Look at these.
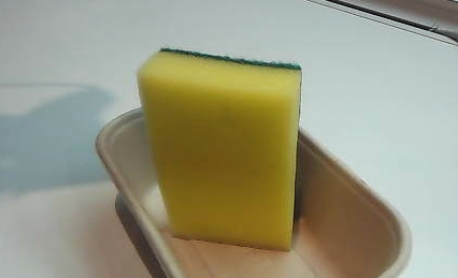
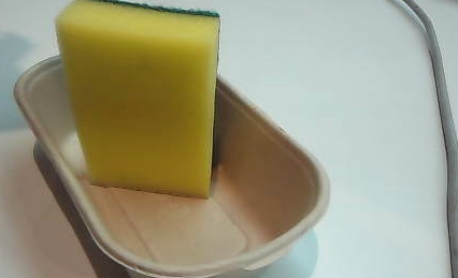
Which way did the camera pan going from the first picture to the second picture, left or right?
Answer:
right
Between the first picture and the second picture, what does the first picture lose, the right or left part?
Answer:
right
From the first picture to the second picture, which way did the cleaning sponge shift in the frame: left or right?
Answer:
left
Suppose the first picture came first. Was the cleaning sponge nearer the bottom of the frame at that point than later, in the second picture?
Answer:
yes
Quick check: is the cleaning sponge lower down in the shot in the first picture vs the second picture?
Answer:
yes
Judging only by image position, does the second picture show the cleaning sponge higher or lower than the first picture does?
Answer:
higher
